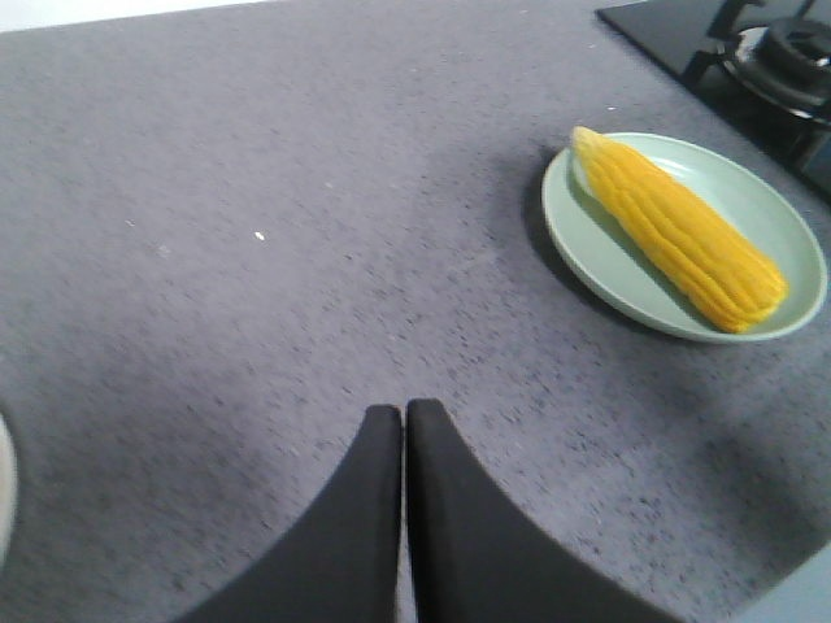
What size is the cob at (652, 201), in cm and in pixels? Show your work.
Physical size ≈ 17.7 cm
Endpoints: (578, 127), (767, 316)
Size in the image = √((767 - 578)² + (316 - 127)²) = 267 px
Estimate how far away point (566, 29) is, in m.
0.648
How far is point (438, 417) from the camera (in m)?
0.106
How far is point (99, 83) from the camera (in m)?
0.471
